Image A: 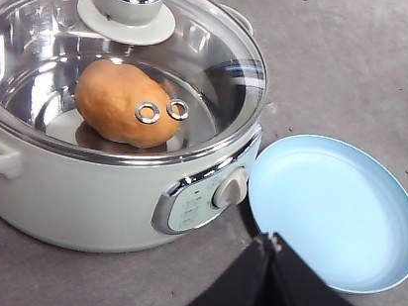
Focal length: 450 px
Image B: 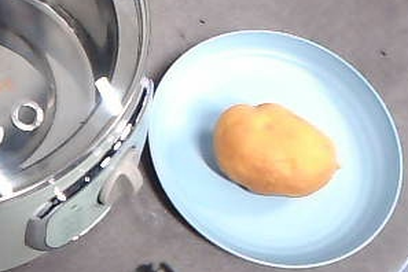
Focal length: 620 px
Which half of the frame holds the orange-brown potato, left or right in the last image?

right

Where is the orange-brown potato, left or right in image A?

left

